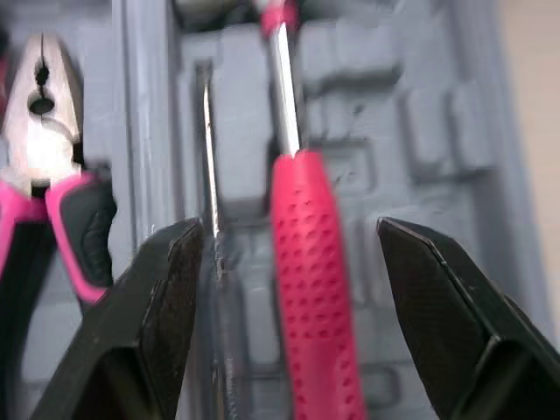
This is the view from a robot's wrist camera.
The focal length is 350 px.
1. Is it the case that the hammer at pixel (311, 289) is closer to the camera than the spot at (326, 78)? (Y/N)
Y
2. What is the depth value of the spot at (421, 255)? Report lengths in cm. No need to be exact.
It's roughly 8 cm from the lens.
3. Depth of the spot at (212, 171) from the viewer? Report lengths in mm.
Looks like 108 mm.
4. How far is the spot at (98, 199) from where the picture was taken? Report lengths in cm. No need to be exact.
Maybe 11 cm.
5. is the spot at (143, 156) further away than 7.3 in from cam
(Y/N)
N
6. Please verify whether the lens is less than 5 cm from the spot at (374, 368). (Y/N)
N
